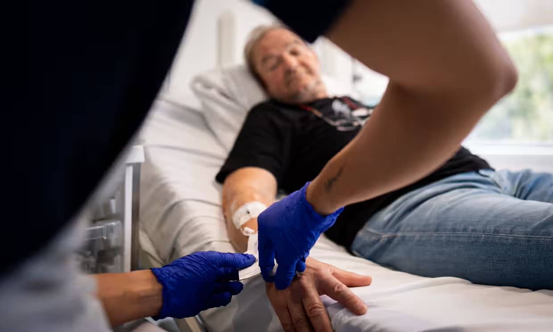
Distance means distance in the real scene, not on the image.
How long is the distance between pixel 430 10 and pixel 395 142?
15 centimetres

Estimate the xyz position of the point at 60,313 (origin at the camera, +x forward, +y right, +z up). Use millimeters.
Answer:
(380, -201, -137)

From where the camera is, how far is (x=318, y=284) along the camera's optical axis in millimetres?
777

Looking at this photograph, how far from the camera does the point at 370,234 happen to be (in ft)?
3.36

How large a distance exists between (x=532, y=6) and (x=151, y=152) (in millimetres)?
1850

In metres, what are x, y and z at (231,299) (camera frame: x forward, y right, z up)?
(0.88, -0.10, -0.29)

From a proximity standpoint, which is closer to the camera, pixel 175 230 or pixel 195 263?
pixel 195 263

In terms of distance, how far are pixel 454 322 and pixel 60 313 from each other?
0.54 meters

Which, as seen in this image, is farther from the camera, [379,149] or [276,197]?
[276,197]

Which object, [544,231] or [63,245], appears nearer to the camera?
[63,245]

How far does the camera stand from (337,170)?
1.86 feet

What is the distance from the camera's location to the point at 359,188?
1.77 feet

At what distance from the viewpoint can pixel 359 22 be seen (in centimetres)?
38

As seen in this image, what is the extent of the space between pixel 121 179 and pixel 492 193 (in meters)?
0.91

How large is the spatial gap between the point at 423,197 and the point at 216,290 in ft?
1.84

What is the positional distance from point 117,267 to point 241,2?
1651 millimetres

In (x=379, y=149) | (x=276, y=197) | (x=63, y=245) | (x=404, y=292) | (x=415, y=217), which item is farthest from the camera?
(x=276, y=197)

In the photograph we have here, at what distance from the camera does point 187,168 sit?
1297 mm

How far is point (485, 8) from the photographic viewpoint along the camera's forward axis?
6.68 feet

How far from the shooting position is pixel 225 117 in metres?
1.56

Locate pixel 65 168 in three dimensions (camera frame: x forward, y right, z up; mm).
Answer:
(359, -185, -2)

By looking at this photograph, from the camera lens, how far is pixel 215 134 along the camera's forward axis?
60.7 inches

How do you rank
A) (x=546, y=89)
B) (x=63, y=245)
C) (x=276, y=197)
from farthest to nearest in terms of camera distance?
(x=546, y=89)
(x=276, y=197)
(x=63, y=245)
